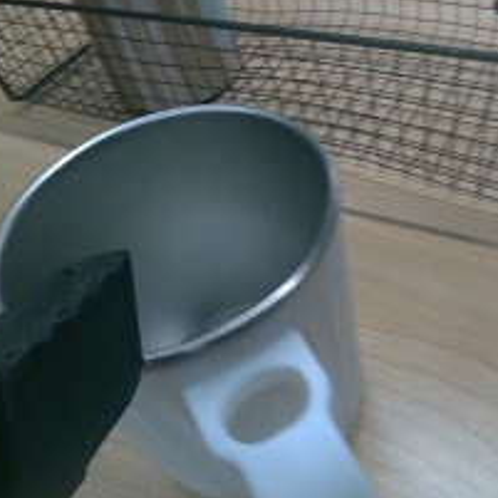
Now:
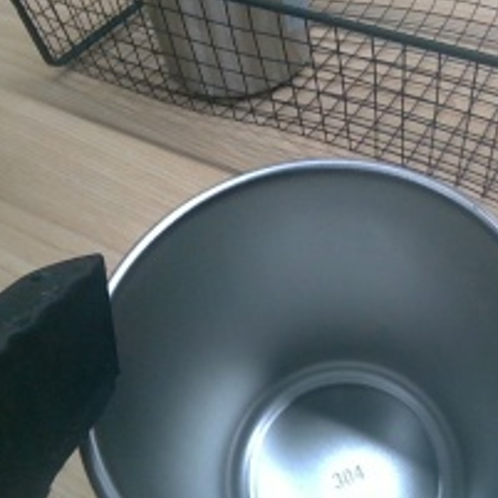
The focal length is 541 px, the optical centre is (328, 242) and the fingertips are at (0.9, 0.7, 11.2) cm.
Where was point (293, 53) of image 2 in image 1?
[225, 63]
